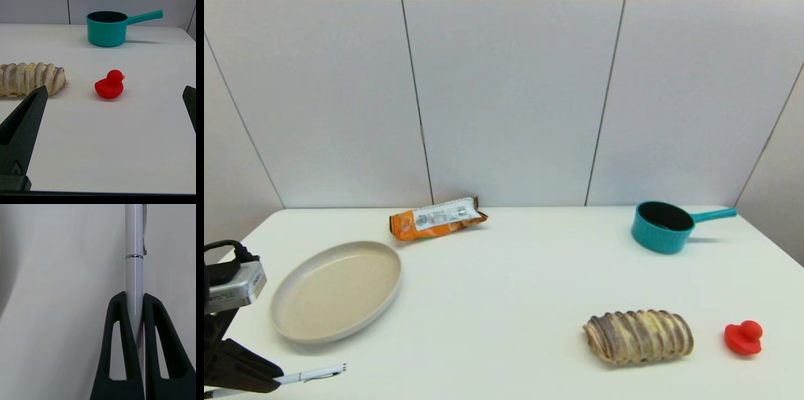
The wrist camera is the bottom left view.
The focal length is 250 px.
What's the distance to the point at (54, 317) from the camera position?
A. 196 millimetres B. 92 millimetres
A
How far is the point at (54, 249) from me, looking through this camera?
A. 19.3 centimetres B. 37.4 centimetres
A
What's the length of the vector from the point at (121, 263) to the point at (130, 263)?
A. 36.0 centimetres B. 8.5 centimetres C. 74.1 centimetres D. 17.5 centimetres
B
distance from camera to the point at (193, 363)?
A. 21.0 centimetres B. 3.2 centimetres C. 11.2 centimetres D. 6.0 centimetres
A
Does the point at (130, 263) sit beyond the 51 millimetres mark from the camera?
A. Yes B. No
A
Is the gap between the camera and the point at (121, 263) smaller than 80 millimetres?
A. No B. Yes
A
